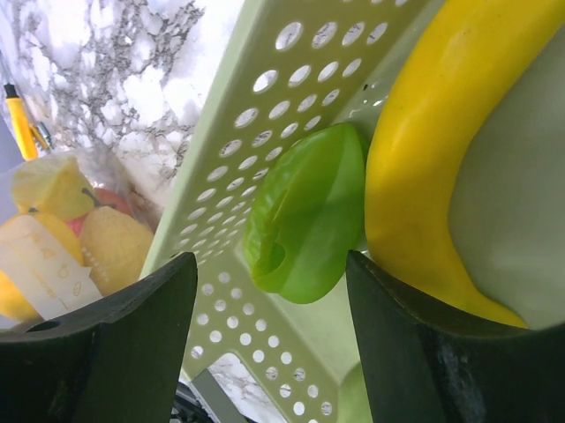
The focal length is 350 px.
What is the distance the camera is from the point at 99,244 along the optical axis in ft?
0.920

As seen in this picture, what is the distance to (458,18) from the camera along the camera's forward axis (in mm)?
91

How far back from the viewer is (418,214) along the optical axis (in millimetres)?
123

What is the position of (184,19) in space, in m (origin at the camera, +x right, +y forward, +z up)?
(-0.061, 0.209, 0.118)

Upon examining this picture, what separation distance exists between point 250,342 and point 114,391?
16.8cm

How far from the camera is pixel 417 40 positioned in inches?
4.95

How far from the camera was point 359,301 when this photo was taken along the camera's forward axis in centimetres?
12.0

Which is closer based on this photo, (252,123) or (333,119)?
(252,123)

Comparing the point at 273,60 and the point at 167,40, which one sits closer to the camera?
the point at 273,60

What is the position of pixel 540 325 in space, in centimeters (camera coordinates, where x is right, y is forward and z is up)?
(10.2, 13.7, -4.5)

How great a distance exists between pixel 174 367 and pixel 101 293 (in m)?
0.181

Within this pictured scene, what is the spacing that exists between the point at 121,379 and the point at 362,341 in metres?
0.074

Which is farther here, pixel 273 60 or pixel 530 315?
pixel 530 315

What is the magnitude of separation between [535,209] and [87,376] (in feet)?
0.480

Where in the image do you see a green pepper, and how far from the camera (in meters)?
[305, 216], 0.149 meters

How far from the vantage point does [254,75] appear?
101 millimetres

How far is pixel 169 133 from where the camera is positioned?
0.885ft

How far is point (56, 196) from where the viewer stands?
0.284 metres
